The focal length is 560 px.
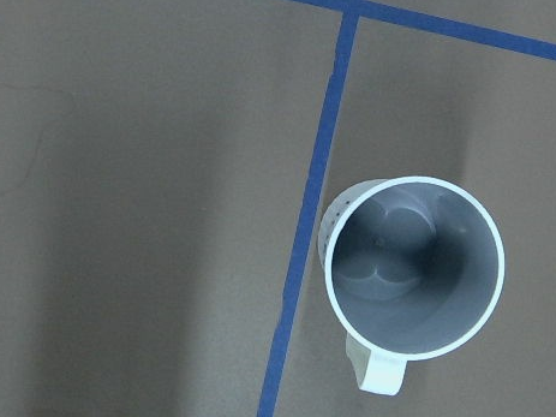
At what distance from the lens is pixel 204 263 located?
1.145ft

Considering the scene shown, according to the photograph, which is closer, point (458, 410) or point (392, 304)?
point (392, 304)

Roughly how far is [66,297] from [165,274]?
61mm

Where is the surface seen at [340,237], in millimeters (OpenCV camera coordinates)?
(39, 18, 346)

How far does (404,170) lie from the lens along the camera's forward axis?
343mm

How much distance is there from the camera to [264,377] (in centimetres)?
35.5

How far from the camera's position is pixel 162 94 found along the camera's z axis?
34.1 centimetres

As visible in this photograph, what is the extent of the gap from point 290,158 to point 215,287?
9.3 centimetres

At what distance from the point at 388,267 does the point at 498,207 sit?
0.08 metres

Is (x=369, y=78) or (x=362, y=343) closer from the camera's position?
(x=362, y=343)

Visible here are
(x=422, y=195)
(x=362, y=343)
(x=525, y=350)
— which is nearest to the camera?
(x=362, y=343)

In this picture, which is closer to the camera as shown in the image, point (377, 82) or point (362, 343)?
point (362, 343)

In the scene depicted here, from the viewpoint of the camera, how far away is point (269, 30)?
337 millimetres

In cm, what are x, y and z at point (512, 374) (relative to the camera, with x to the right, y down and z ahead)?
(15.1, 10.7, 35.4)

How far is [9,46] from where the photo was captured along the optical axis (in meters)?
0.34

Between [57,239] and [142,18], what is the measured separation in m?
0.14

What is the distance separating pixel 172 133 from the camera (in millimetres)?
342

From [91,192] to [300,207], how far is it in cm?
12.8

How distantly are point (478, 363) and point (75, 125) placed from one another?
0.29 metres

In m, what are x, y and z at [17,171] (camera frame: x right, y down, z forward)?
(-0.157, -0.023, 0.345)

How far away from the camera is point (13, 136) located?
34.3 centimetres

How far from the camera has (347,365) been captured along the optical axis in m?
0.35

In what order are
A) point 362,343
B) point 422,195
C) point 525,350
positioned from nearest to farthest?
point 362,343, point 422,195, point 525,350
